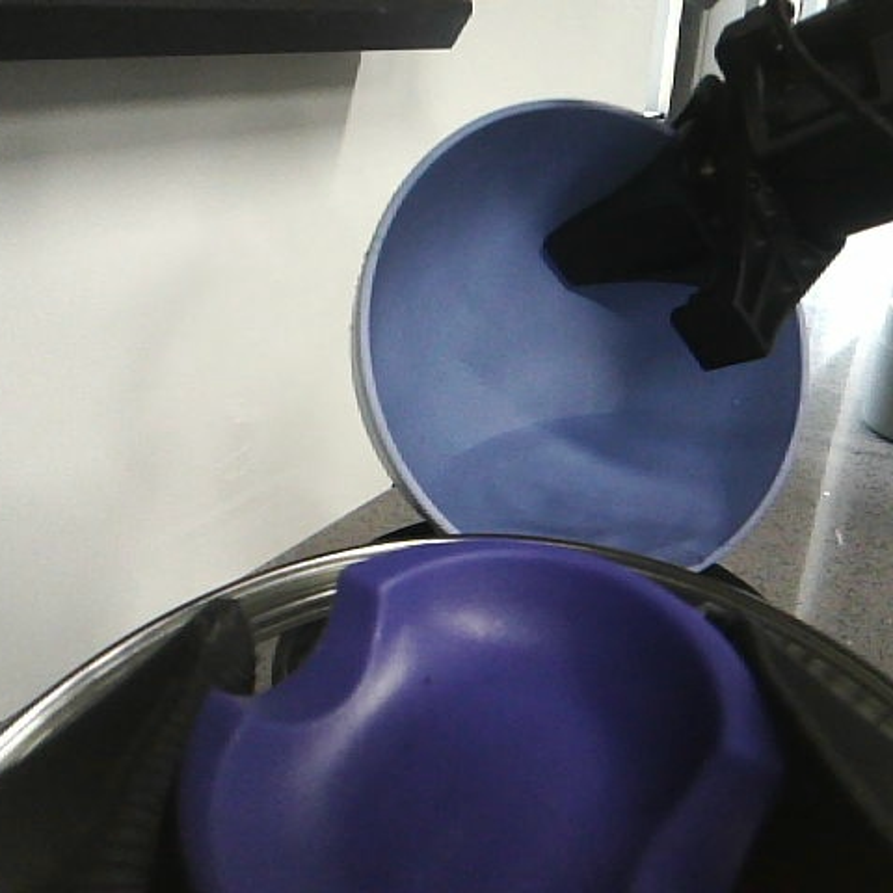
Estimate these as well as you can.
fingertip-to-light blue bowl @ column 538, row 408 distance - 22 cm
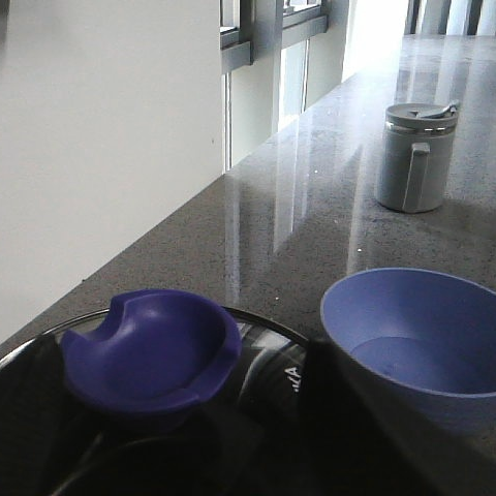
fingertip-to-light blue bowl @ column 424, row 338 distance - 38 cm
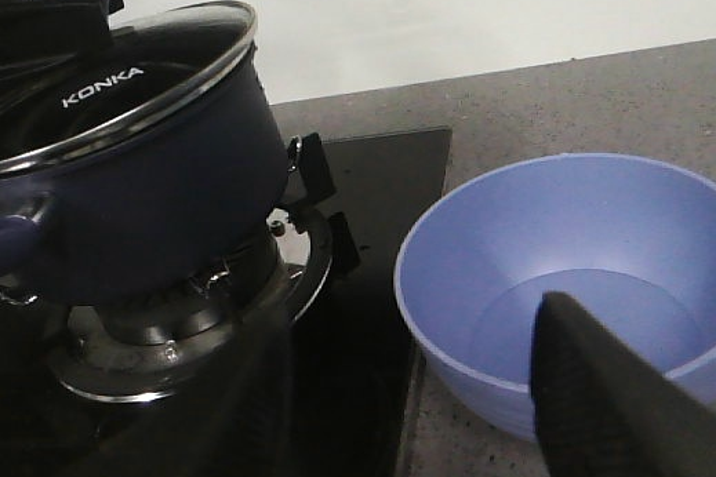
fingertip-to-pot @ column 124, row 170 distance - 23 cm
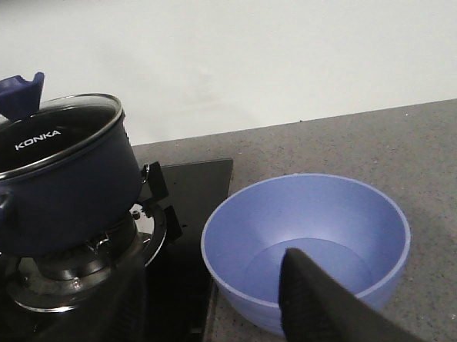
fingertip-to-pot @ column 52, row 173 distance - 23 cm
